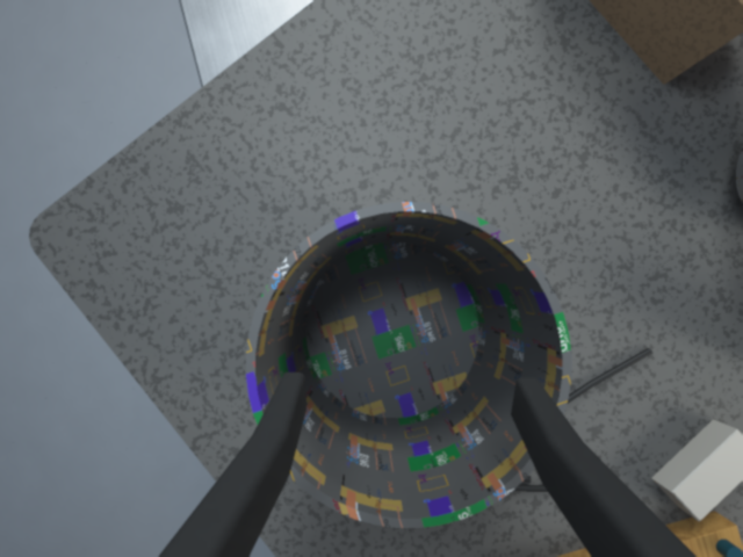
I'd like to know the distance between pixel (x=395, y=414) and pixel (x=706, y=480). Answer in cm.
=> 18.9 cm.
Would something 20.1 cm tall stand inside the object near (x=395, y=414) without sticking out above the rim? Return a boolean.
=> False
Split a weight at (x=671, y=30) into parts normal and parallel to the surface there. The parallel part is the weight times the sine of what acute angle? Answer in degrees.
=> 90°.
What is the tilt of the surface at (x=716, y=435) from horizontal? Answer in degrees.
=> 90°.
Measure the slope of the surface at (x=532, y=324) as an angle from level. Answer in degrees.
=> 89°.
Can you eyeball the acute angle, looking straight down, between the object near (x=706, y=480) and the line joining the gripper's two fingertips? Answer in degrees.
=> 44°.
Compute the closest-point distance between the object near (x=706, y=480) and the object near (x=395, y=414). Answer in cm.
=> 13.1 cm.
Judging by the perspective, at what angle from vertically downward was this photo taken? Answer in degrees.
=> 1°.
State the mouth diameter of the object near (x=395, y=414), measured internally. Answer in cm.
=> 11.8 cm.
